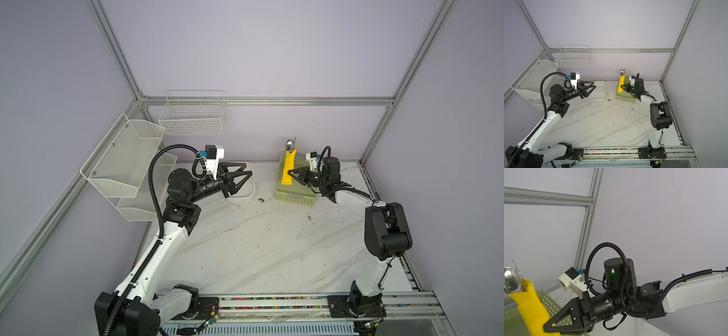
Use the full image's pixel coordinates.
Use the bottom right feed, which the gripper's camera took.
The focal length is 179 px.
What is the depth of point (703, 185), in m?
0.67
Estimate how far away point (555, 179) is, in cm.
62.7
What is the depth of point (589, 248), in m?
0.92
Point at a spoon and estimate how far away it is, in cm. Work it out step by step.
Position in the image: (509, 279)
Endpoints: (508, 267), (511, 293)
Apparent size = √((511 - 508)² + (293 - 267)²) = 26 px
Real size ≈ 5.5 cm
Depth = focal length × real size / apparent size = 179 × 5.5 / 26 = 37.9 cm
